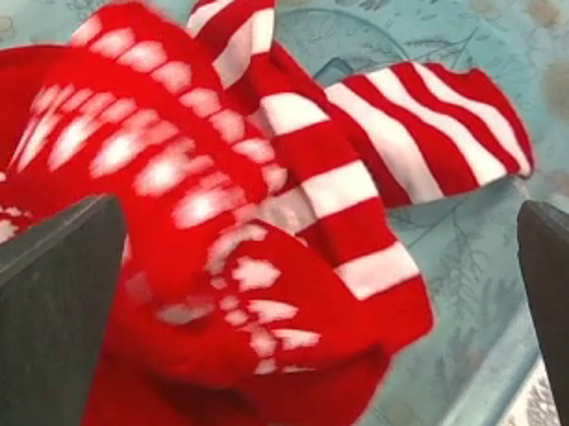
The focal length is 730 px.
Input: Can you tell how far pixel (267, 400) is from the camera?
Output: about 24.0 cm
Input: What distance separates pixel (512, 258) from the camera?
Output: about 32.7 cm
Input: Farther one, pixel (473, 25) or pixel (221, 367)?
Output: pixel (473, 25)
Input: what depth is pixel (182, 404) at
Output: about 23.2 cm
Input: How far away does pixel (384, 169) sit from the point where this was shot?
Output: about 29.3 cm
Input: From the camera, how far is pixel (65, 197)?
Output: about 21.3 cm
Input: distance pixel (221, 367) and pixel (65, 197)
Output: about 6.6 cm
